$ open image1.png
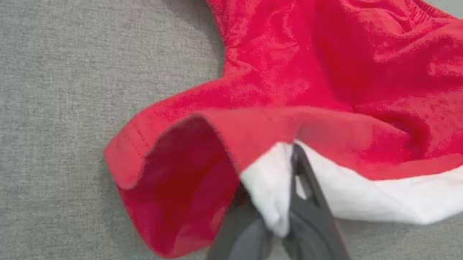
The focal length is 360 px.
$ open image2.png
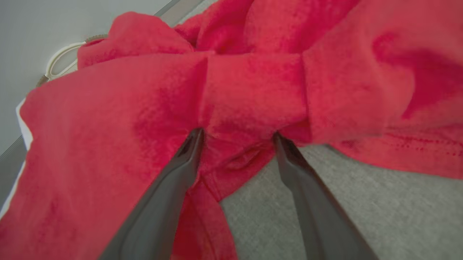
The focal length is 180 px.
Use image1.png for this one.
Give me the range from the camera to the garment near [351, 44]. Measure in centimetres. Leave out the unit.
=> 23.6
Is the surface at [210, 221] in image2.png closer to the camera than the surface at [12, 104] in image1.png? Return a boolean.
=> true
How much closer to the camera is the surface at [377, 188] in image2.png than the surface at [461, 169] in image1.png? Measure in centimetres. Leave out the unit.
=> 9.4
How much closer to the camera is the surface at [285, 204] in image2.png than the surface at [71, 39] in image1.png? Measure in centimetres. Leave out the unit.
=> 10.7
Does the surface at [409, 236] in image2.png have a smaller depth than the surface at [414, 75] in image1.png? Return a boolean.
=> true
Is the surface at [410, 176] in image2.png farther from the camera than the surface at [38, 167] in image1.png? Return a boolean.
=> false
